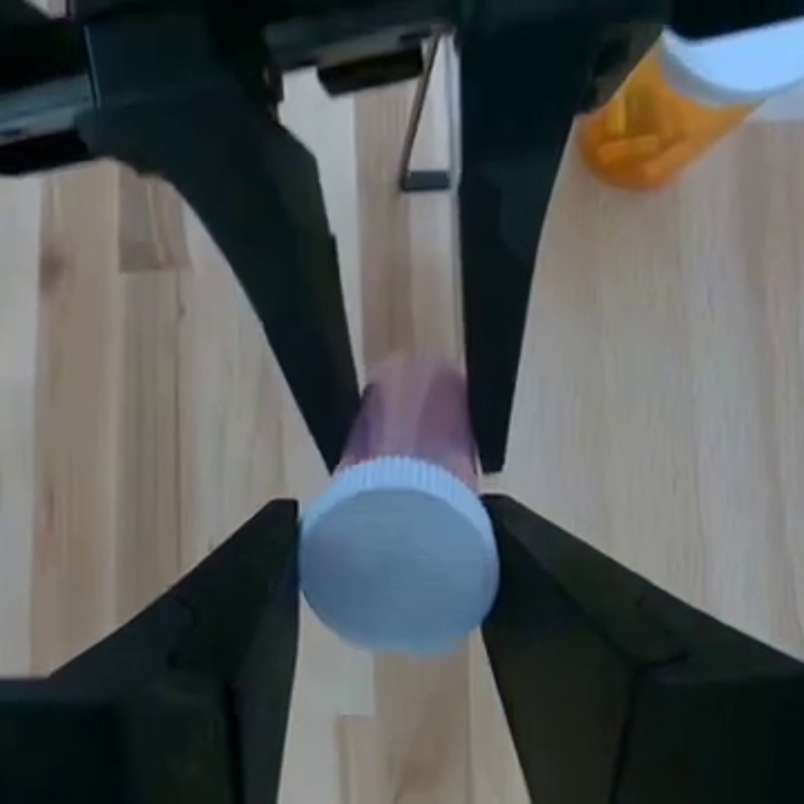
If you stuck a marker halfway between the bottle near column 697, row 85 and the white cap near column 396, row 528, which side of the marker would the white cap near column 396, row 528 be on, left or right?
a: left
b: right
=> a
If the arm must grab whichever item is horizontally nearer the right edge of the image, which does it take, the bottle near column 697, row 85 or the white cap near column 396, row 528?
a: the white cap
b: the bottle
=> b
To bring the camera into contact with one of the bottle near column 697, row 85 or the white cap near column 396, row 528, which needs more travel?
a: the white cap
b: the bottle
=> b
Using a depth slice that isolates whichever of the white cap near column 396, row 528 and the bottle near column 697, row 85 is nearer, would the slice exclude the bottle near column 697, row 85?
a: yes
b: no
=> a
